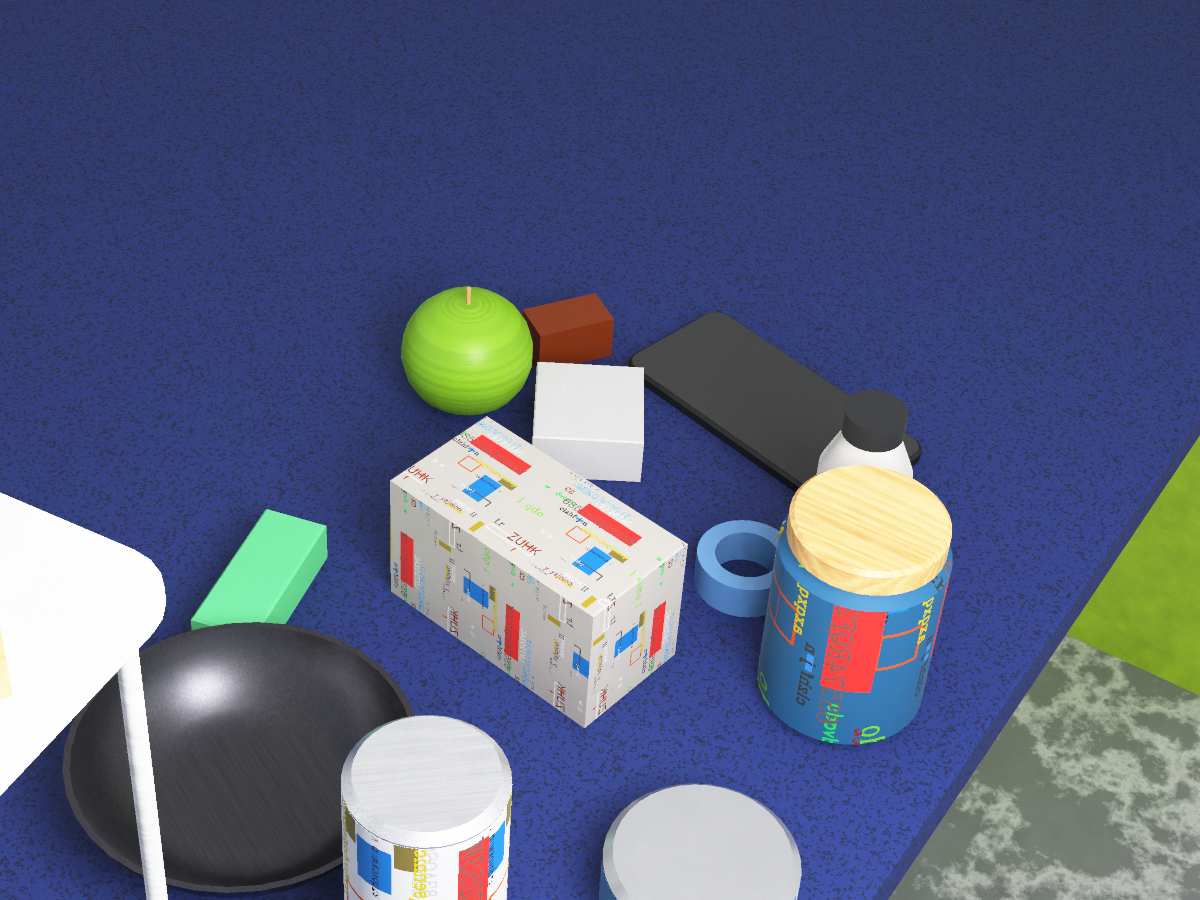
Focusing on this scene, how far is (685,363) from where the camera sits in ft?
4.008

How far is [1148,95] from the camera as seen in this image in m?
1.478

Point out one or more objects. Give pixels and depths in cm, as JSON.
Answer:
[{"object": "block", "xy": [570, 330], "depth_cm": 121.0}]

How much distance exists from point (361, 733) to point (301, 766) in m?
0.031

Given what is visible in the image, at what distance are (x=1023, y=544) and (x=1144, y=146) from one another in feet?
1.330

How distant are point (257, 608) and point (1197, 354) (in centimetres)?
57.2

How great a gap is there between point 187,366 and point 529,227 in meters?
0.235

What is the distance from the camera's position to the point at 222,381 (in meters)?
1.200

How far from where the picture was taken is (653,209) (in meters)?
1.345

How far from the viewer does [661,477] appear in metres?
1.162

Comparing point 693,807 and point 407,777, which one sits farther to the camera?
point 693,807

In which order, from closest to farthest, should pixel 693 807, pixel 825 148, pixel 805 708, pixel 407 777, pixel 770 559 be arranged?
1. pixel 407 777
2. pixel 693 807
3. pixel 805 708
4. pixel 770 559
5. pixel 825 148

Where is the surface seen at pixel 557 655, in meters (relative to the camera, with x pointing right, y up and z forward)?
(-0.020, -0.095, 1.012)

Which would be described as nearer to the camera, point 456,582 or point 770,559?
point 456,582

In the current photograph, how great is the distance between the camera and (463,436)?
1.062 metres

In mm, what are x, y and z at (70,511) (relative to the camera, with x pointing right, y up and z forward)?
(-270, -31, 1116)

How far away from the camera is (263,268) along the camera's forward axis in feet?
4.193

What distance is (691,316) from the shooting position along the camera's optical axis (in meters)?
1.267
